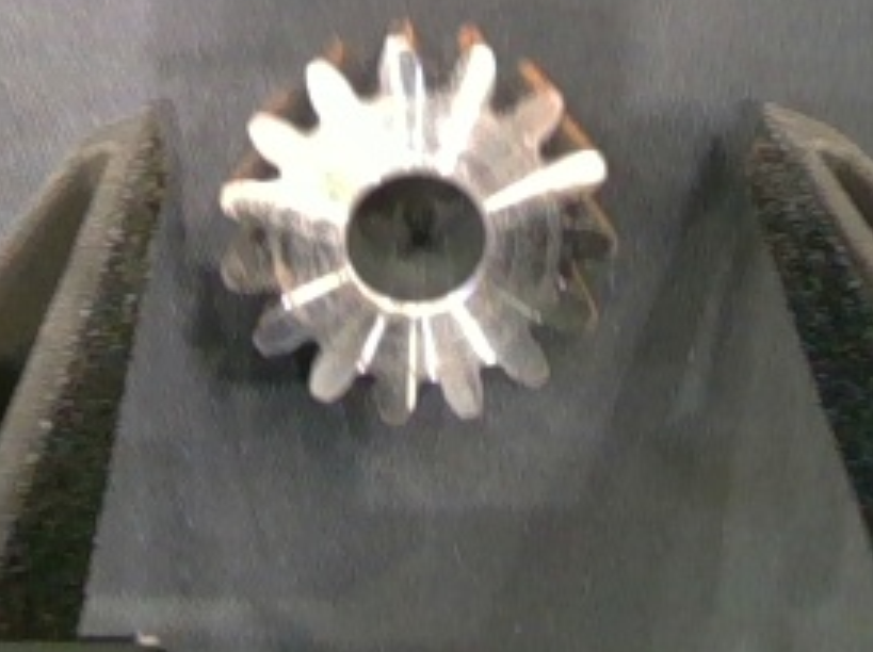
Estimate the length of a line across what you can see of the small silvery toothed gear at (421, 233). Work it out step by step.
True span ≈ 4.5 cm
Endpoints: (285, 97), (545, 357)
Apparent span = √((545 − 285)² + (357 − 97)²) = 368 px
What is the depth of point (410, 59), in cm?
11.2
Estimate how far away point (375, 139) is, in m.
0.111
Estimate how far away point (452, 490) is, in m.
0.145
